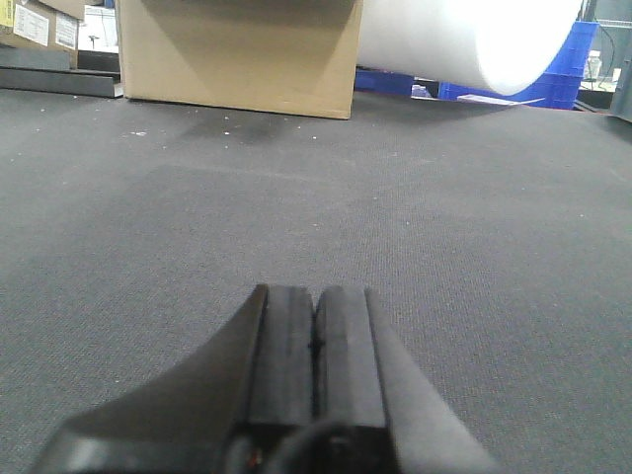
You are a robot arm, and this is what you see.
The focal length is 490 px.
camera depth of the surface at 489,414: 27.2 centimeters
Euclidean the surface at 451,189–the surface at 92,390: 47.9 centimeters
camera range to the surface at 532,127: 98.0 centimeters
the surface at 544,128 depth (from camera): 98.7 centimeters
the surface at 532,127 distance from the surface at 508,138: 13.0 centimeters
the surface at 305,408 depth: 7.6 centimeters
